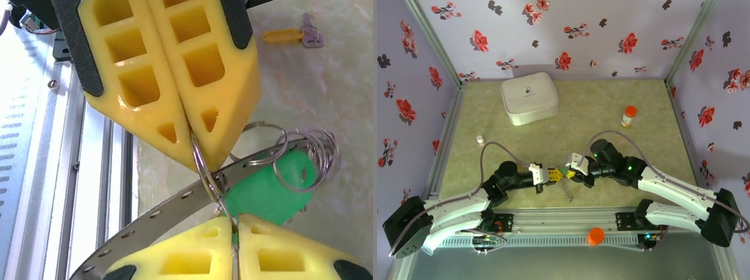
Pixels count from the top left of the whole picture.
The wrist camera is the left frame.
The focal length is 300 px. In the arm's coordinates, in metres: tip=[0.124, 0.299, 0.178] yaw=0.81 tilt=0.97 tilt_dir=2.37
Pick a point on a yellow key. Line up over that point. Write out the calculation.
Yellow key: pixel (283, 36)
Where the gripper would land: (234, 267)
Error right in the image ≈ 0.062 m
Error up in the image ≈ 0.231 m
Image right, in the arm's axes = (cos(yaw), sin(yaw)) = (cos(0.81), sin(0.81)) = (0.689, 0.724)
Image up, in the arm's axes = (-sin(yaw), cos(yaw)) = (-0.724, 0.689)
Move = error right · image right + error up · image up = 0.062 · (0.689, 0.724) + 0.231 · (-0.724, 0.689) = (-0.125, 0.204) m
Goal = tip + move = (0.124, 0.299) + (-0.125, 0.204) = (-0.001, 0.503) m
Length of the move = √((-0.125)² + 0.204²) = 0.239 m
Already lined up (within 0.02 m)? 0.239 ≥ 0.02, so no
